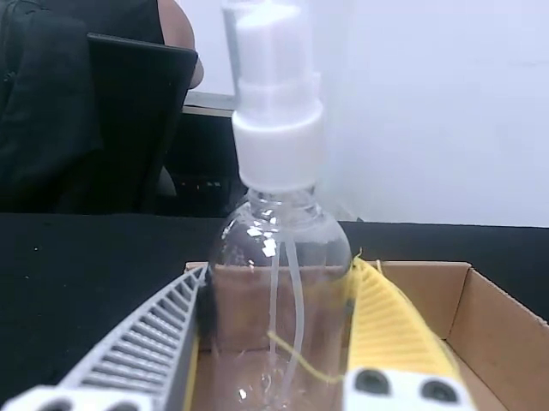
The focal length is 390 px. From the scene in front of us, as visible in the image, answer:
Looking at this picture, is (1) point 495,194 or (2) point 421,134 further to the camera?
(2) point 421,134

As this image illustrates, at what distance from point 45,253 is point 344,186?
4.728 feet

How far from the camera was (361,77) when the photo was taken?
4.984 feet

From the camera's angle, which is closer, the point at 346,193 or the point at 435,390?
the point at 435,390

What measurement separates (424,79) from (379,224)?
2.986 feet

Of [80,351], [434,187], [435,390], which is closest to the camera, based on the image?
[435,390]

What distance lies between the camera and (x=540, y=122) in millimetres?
799

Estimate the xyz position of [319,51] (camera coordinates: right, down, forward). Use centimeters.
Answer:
(23.0, -62.7, 164.9)

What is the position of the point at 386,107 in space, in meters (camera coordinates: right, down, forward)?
(0.421, -0.322, 1.353)

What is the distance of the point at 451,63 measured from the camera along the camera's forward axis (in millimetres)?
1057

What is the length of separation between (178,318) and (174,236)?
230 millimetres

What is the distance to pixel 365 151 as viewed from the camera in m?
1.474

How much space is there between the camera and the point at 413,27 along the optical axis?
48.22 inches

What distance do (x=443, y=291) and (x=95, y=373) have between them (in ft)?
0.618

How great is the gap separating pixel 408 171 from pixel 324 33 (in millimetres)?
753

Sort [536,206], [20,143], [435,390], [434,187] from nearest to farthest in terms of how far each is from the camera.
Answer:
1. [435,390]
2. [20,143]
3. [536,206]
4. [434,187]

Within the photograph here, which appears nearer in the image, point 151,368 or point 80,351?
point 151,368

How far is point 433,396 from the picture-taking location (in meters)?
0.074

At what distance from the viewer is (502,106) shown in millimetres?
894

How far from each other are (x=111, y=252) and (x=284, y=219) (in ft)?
0.716

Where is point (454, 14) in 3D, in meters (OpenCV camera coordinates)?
(0.509, -0.501, 1.051)

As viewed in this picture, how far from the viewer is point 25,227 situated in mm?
302

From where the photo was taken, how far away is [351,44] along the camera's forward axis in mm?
1605
